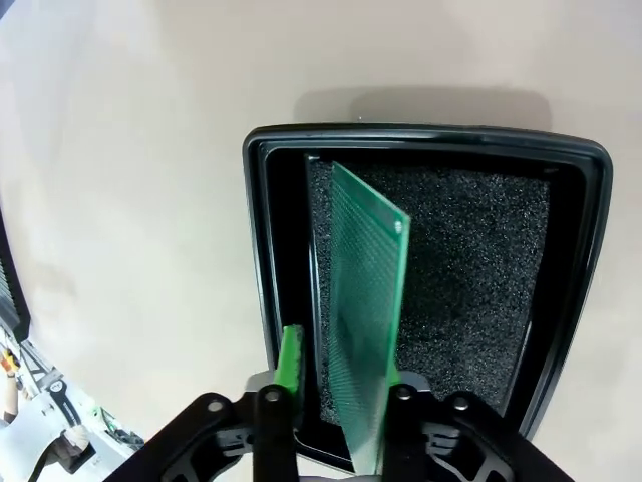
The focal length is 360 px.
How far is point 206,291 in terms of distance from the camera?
231mm

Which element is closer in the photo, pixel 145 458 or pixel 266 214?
pixel 145 458

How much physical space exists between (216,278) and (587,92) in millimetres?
222

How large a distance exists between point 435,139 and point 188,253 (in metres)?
0.176

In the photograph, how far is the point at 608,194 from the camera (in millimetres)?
90

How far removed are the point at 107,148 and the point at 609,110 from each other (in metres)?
0.305

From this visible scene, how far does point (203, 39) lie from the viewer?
0.549 ft

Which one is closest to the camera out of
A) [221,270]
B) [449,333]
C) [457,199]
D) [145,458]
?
[145,458]

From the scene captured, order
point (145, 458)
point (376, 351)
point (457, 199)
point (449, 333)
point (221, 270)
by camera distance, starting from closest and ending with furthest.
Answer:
1. point (145, 458)
2. point (376, 351)
3. point (457, 199)
4. point (449, 333)
5. point (221, 270)

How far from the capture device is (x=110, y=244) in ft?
0.886

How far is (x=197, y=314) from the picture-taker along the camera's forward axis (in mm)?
244

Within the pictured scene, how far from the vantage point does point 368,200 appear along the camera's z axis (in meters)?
0.106

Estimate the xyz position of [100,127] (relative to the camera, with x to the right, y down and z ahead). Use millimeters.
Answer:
(-170, -94, 230)

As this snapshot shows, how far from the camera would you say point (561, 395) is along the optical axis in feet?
0.485

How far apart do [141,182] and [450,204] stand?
19.9 centimetres

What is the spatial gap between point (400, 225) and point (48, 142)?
36.8cm

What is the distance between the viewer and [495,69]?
117 millimetres

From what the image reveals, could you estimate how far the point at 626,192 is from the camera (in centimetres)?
10.8

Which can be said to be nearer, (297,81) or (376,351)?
(376,351)

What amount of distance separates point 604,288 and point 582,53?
9.9 centimetres

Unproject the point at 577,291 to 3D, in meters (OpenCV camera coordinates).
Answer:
(0.091, 0.015, 0.106)

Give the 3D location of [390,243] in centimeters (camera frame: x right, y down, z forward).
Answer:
(1.7, -0.1, 9.1)
